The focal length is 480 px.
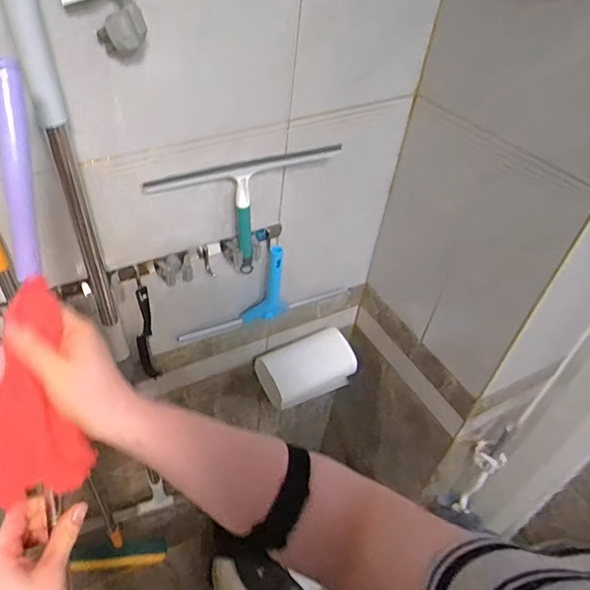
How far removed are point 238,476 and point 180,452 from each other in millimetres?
52

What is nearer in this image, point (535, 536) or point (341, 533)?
point (341, 533)

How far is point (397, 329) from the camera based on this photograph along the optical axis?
98.5 cm

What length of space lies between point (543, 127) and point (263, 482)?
48.6 centimetres

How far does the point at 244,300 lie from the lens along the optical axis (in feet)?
2.784

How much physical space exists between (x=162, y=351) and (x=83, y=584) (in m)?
0.866

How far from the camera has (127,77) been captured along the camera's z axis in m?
0.480

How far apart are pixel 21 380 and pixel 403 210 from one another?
664 mm

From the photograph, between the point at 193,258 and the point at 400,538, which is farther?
the point at 193,258

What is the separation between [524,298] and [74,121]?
2.328 ft

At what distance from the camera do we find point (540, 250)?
0.726 metres

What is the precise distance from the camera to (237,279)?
80.6cm

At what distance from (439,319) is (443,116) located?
0.386 metres

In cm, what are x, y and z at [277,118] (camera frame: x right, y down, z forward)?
(-2.6, -23.9, 62.2)

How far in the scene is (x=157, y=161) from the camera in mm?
561

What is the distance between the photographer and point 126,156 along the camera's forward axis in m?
0.541

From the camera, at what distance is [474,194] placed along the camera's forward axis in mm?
736

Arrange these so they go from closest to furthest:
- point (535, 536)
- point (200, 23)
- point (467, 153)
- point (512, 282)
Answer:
point (200, 23), point (467, 153), point (512, 282), point (535, 536)

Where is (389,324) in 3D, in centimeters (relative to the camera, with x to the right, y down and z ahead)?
(17.3, 5.0, 100.3)

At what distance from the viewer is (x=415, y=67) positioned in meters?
0.686

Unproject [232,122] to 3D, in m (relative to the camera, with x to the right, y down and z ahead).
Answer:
(-0.083, -0.225, 0.591)

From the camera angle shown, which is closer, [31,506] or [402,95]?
[31,506]

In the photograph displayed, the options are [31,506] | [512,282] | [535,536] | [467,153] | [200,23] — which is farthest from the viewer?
[535,536]
